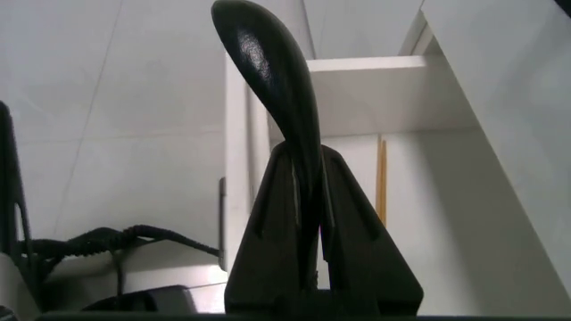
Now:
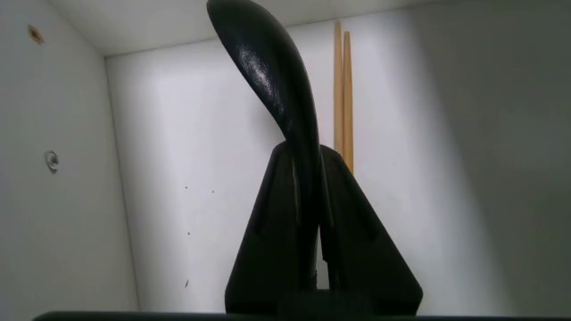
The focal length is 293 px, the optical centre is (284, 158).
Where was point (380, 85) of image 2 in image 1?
[403, 168]
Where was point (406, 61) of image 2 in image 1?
[417, 158]
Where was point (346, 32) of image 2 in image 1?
[384, 140]
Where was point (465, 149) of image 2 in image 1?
[449, 205]
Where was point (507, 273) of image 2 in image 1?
[472, 272]
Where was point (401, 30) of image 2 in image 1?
[415, 143]
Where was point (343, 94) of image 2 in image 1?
[383, 170]
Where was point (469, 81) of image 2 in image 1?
[452, 171]
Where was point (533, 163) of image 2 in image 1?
[488, 217]
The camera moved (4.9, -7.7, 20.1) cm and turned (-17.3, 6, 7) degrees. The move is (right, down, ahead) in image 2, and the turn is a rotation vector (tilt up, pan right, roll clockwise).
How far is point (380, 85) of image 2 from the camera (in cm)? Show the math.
Same point in image 1: (403, 168)
Lens distortion: small
With the camera's turn undone = (403, 168) rotated by (17.3, -6, -7) degrees = (368, 66)
Shift in y = 66 - 85 = -19 px
Pixels from centre = 66 - 158 = -92 px
Depth = (focal length · move down - pixels from centre · move ahead) / shift = (293 · (-7.7) - (-92) · 20.1) / (-19) = (-2256.1 - (-1849.2)) / (-19) = -406.9 / (-19) = 21.4 cm
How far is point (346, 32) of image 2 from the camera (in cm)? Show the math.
Same point in image 1: (384, 140)
Lens distortion: small
With the camera's turn undone = (384, 140) rotated by (17.3, -6, -7) degrees = (348, 38)
Shift in y = 38 - 32 = 6 px, too small to triangulate
Estimated depth ≈ 21.7 cm
